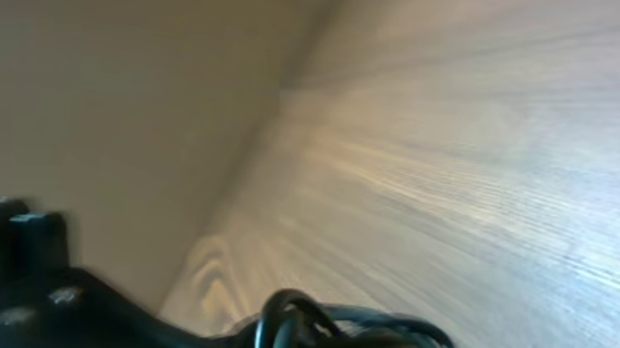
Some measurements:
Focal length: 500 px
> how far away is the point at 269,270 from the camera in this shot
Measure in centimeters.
I'd estimate 59.9 centimeters.
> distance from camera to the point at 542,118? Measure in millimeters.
351 millimeters from the camera.
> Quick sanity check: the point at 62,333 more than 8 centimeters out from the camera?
Yes
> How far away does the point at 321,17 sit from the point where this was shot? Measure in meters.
About 0.914 meters.
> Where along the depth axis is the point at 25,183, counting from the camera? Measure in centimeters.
The point at 25,183 sits about 83.0 centimeters away.
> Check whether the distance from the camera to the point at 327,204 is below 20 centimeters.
No
